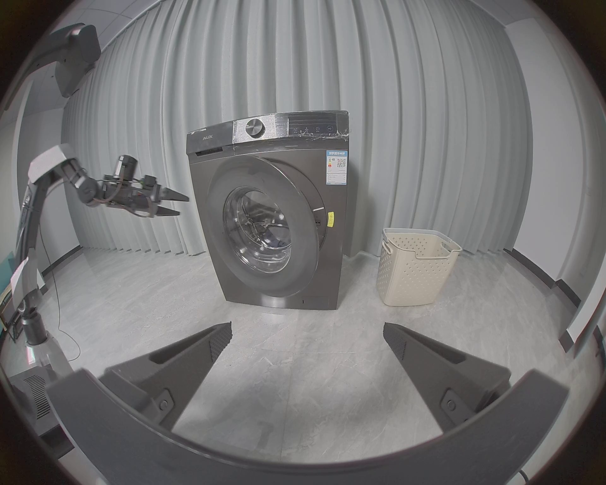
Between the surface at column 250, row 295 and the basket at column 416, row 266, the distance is 80.7 cm.
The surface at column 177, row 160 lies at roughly 99.3 cm from the camera.
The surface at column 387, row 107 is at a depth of 78.6 cm.
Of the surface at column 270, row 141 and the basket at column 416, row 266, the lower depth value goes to the surface at column 270, row 141.
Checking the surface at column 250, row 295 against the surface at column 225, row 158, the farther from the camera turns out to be the surface at column 250, row 295.
